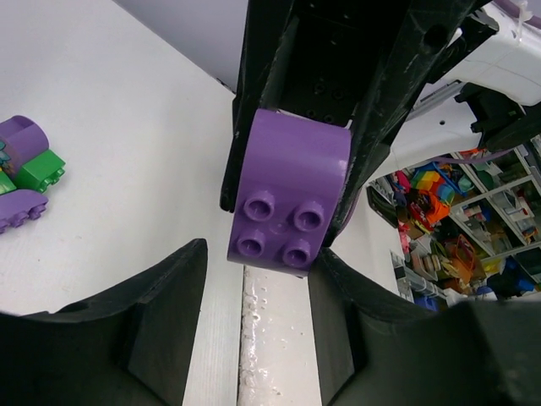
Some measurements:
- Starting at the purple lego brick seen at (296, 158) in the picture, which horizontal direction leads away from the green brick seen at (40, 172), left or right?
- right
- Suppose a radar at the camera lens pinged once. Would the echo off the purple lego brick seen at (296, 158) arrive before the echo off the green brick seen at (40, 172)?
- yes
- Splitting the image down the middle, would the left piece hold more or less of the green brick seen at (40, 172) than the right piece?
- more
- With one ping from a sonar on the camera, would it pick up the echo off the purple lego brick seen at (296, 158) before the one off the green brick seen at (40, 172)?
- yes
